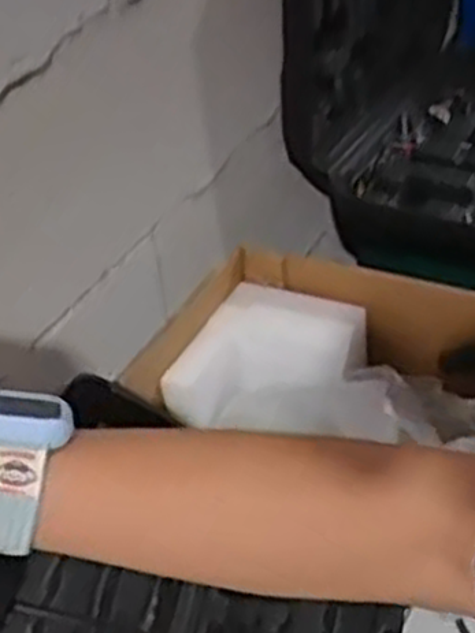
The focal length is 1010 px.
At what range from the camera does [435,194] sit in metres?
1.037

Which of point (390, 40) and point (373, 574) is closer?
point (373, 574)

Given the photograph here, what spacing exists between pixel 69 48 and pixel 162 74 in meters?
0.118

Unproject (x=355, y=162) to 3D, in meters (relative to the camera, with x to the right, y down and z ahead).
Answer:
(0.126, -0.165, 1.074)

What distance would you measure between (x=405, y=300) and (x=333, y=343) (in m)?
0.072

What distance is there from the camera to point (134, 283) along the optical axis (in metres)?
0.852

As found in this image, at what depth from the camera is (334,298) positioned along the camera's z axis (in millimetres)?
877

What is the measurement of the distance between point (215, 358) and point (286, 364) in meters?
0.067

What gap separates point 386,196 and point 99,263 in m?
0.345

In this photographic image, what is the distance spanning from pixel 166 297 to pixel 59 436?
514 millimetres

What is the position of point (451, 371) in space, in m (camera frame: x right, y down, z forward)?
(0.183, 0.047, 0.858)

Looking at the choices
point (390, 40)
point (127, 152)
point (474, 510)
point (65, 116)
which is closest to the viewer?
point (474, 510)

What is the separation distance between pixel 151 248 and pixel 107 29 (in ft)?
0.633

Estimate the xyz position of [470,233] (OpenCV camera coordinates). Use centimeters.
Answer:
(22.6, -8.1, 97.0)

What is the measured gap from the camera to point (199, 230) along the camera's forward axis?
934 millimetres

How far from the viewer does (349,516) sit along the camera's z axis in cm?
38.3

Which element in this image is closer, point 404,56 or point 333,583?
point 333,583

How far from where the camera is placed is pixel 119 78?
0.777m

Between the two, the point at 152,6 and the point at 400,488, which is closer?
the point at 400,488

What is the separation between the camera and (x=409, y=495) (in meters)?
0.384

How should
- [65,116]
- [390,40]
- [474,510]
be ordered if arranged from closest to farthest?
[474,510] < [65,116] < [390,40]

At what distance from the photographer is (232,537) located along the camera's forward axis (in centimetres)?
39.0

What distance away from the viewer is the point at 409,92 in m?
1.261
